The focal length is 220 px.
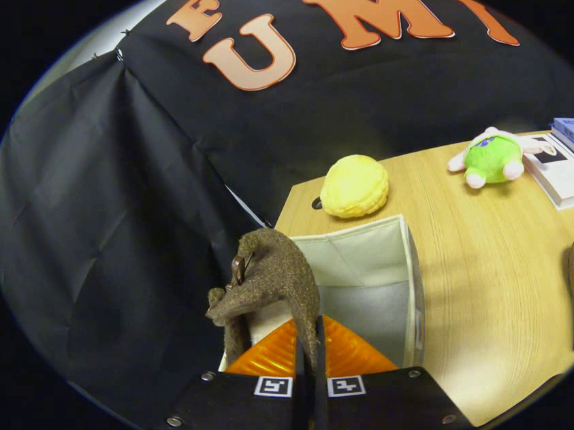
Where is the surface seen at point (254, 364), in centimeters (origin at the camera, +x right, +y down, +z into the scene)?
(-1.8, 8.0, 8.2)

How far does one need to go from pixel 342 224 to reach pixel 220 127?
0.667 m

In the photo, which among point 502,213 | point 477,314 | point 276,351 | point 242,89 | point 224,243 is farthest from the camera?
point 224,243

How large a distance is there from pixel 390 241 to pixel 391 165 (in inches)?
16.60

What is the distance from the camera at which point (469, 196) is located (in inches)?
13.34

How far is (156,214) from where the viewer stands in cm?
71.3

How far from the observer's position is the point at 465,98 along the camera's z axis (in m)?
0.407

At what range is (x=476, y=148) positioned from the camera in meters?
0.300

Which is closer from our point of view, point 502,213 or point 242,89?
point 502,213

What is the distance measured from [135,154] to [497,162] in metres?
1.075

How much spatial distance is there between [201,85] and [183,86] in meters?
0.092

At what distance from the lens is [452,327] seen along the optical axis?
206 millimetres

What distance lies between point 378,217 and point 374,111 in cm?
40.3

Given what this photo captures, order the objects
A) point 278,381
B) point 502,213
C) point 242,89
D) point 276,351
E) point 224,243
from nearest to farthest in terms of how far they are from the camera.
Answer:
1. point 278,381
2. point 276,351
3. point 502,213
4. point 242,89
5. point 224,243

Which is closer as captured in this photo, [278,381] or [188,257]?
[278,381]

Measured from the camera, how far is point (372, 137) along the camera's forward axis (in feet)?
2.142

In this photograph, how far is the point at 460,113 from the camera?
1.486ft

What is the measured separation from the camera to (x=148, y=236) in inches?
25.95

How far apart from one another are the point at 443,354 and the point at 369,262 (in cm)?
19.3

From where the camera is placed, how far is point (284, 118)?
2.319ft

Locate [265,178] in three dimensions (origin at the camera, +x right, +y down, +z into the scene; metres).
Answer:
(-0.097, -0.182, 0.962)

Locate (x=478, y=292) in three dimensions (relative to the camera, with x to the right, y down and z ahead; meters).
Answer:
(0.273, 0.127, 0.214)

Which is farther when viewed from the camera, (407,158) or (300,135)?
(300,135)
